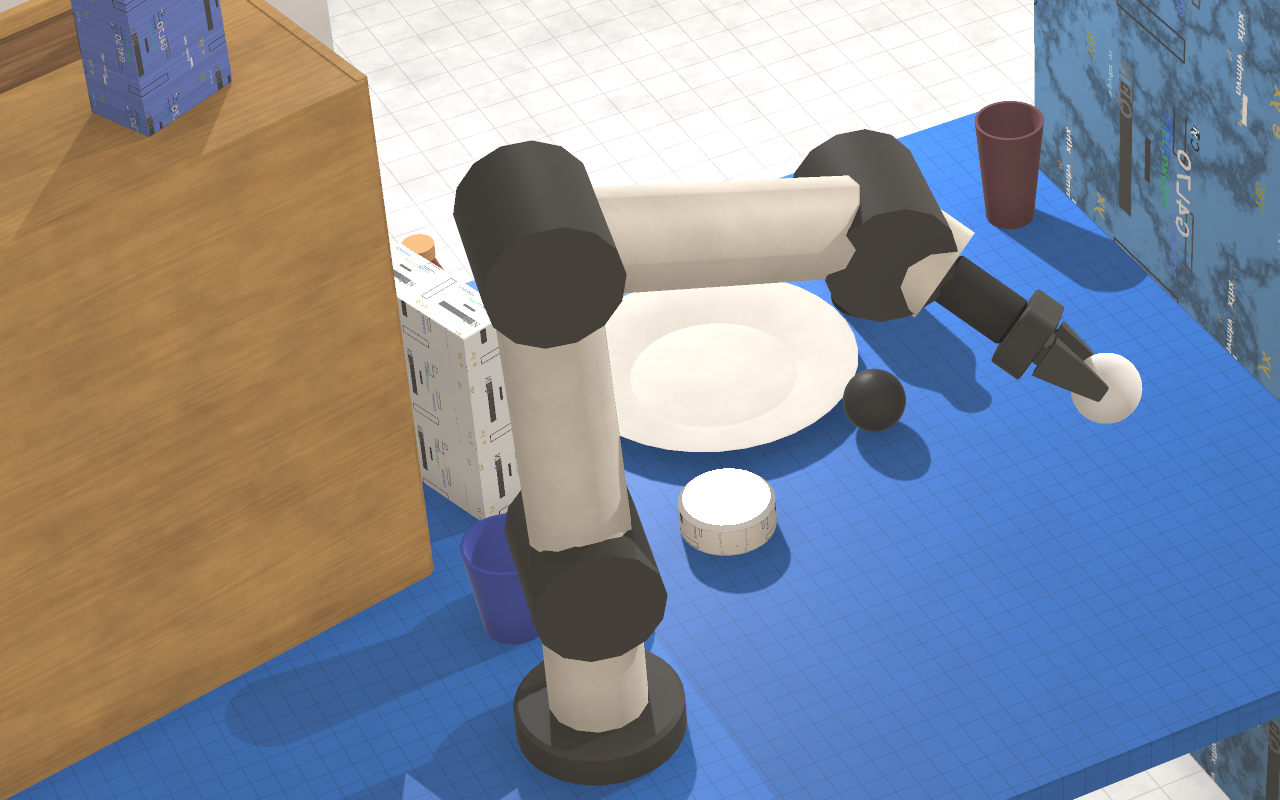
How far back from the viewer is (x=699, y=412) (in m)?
3.387

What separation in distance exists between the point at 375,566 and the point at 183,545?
0.211 meters

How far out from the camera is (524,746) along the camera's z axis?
9.977 feet

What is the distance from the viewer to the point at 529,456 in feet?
9.366

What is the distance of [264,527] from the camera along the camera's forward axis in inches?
121.67

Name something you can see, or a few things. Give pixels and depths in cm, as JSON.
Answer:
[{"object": "ball", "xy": [1117, 392], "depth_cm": 294.9}, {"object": "box", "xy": [455, 388], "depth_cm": 321.2}]

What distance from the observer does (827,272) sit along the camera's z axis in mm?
2925

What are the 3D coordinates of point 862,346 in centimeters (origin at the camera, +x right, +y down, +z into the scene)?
(20.6, -5.0, 345.4)

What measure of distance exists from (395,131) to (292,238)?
6.675 ft

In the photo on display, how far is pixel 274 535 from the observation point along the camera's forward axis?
122.13 inches

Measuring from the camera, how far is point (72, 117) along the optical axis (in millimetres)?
2912

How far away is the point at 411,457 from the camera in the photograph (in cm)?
315.8

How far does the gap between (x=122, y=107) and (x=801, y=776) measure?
2.498 feet

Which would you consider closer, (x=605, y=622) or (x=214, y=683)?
(x=605, y=622)

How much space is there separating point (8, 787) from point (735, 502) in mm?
667

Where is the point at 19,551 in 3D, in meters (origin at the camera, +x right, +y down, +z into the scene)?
(-0.488, 0.119, 2.938)

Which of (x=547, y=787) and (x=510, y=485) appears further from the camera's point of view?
(x=510, y=485)

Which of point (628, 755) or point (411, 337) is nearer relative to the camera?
point (628, 755)
